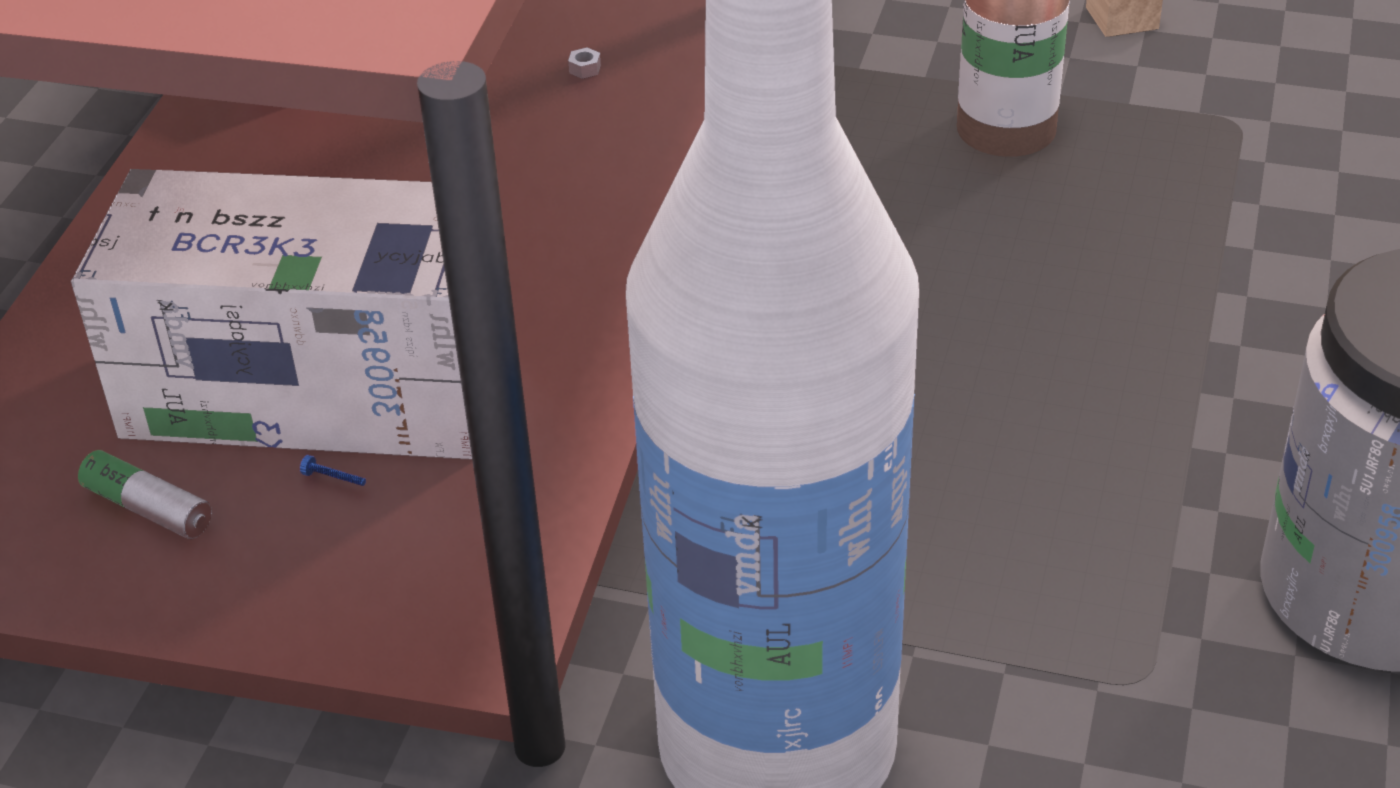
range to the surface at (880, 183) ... 88.7 centimetres
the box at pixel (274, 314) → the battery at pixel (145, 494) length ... 7.8 centimetres
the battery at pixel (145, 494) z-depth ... 72.5 centimetres
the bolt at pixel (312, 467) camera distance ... 74.5 centimetres
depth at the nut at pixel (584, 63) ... 92.5 centimetres
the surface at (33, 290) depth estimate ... 83.1 centimetres
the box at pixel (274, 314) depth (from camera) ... 71.5 centimetres
